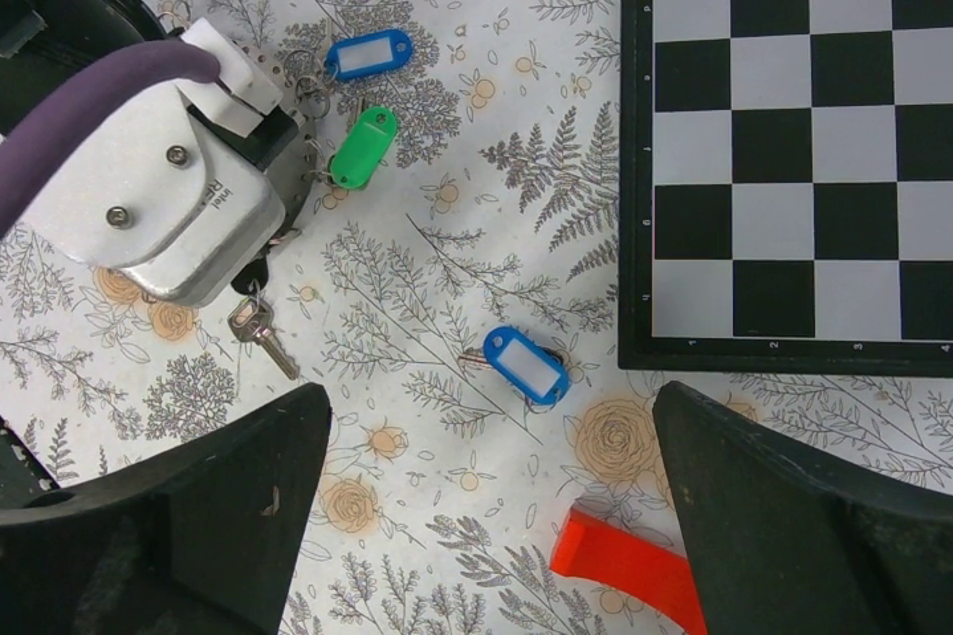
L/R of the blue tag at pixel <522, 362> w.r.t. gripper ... right
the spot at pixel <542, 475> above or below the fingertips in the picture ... below
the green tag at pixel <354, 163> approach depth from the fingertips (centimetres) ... 18.1
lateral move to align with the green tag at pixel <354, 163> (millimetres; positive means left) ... +75
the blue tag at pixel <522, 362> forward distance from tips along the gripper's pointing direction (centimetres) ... 8.6
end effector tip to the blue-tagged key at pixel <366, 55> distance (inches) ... 9.6
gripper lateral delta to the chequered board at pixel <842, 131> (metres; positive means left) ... -0.159
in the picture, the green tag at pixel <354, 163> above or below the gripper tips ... above
